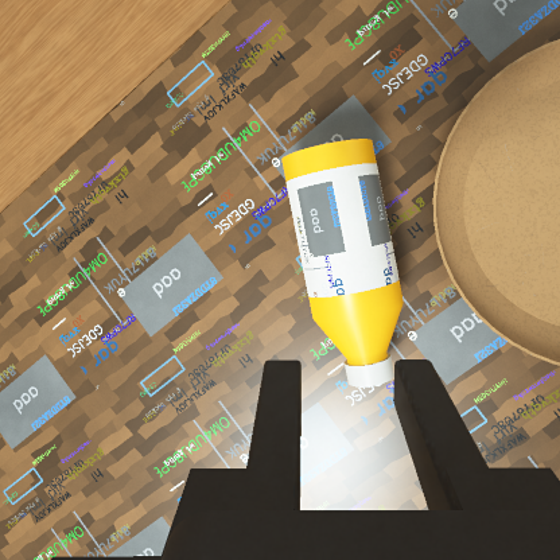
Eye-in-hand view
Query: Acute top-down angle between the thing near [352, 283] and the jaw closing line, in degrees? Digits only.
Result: 79
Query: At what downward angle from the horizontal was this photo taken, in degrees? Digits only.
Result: 76
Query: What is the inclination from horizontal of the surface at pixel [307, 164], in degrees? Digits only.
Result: 20
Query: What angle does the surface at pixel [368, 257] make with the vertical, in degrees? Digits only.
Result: 60
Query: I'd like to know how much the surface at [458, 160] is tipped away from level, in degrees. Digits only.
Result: 40
